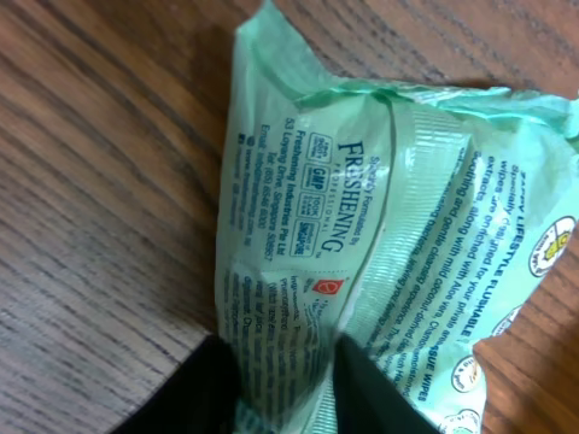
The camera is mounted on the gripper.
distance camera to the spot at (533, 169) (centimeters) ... 9.1
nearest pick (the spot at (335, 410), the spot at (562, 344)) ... spot at (335, 410)
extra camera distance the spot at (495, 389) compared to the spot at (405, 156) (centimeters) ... 4.3
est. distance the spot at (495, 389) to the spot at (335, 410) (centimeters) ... 6.6
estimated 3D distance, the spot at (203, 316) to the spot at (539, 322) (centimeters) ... 10.1
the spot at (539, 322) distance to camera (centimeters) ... 12.0
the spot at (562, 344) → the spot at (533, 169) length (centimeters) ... 6.7
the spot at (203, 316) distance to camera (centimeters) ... 10.2
